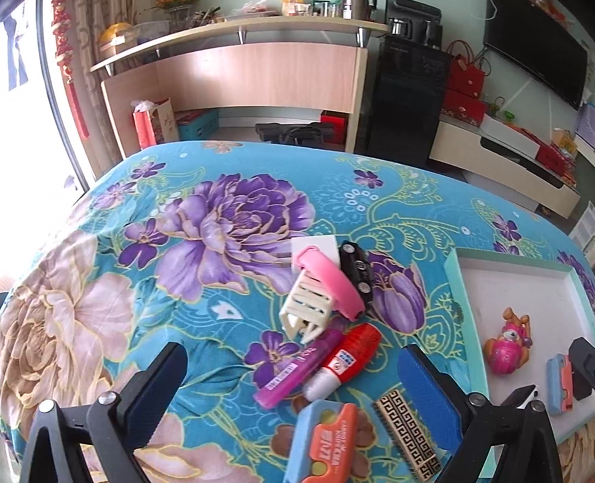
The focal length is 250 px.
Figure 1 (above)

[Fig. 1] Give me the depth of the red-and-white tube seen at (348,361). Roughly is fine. 16 centimeters from the camera.
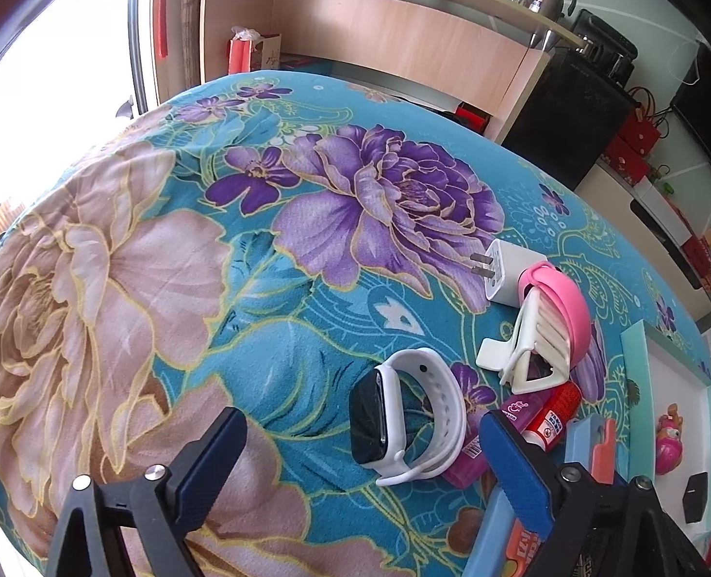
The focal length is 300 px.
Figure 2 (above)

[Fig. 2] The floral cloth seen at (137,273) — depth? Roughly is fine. I'd say 14 centimeters.
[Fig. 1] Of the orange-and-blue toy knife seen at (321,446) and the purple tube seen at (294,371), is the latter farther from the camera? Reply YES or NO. YES.
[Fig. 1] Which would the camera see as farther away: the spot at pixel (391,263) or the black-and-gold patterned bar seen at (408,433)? The spot at pixel (391,263) is deeper.
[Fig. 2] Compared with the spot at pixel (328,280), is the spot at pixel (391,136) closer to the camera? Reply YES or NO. NO.
